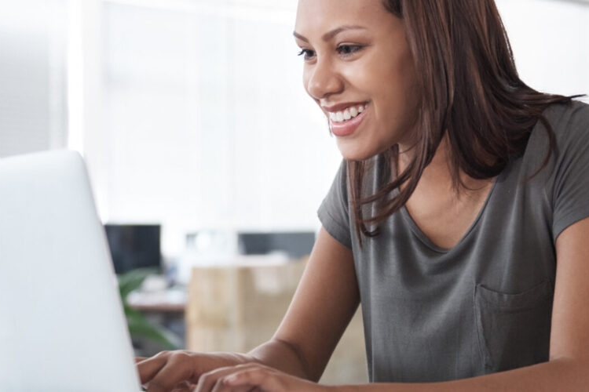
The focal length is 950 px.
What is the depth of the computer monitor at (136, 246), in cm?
408.6
